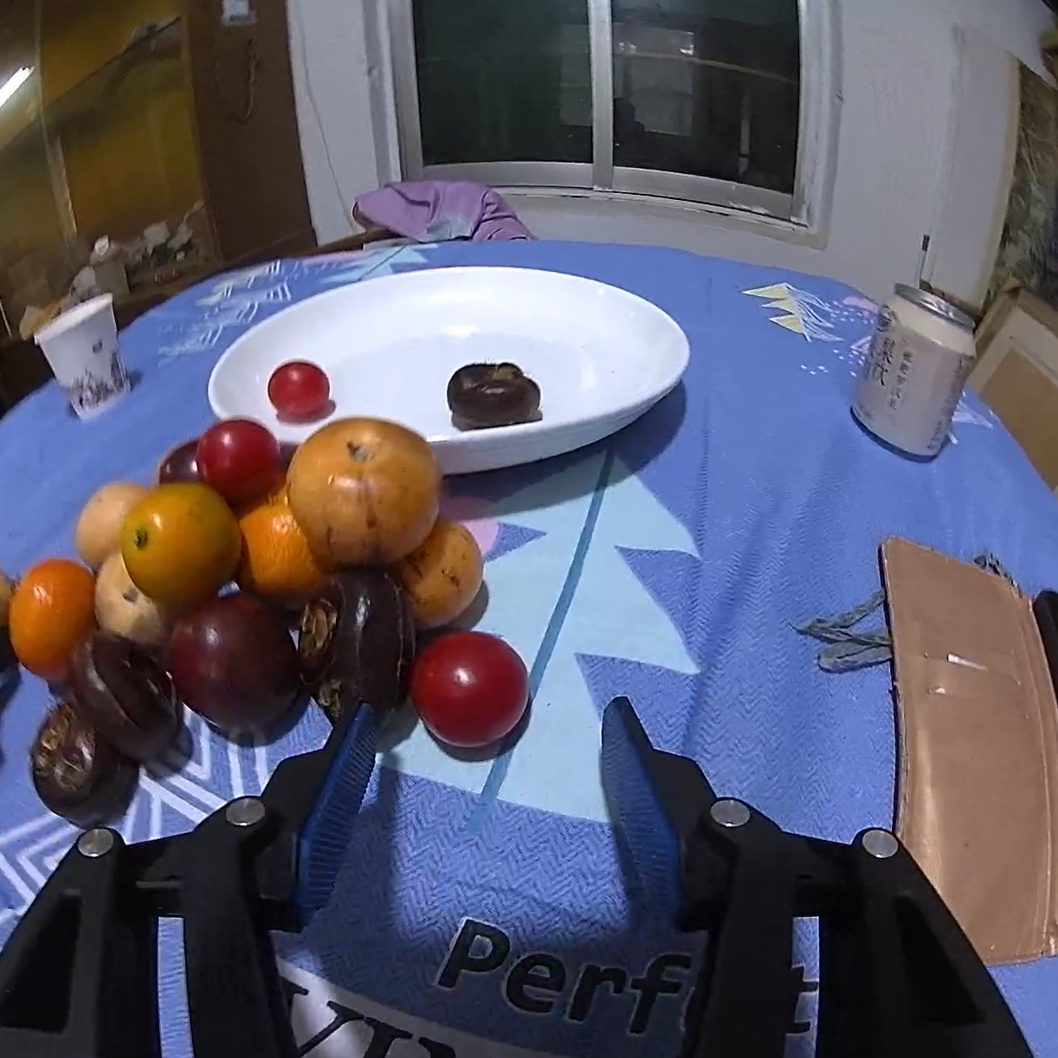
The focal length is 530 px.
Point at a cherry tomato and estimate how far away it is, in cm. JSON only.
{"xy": [470, 689], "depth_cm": 12.9}
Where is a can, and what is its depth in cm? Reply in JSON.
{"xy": [918, 365], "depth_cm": 19.9}
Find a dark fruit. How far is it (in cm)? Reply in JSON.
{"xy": [235, 670], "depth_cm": 12.9}
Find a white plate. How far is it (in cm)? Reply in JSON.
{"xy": [389, 342], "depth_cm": 32.3}
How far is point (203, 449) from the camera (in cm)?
14.7
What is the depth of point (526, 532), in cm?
20.1
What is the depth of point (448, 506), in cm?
21.4
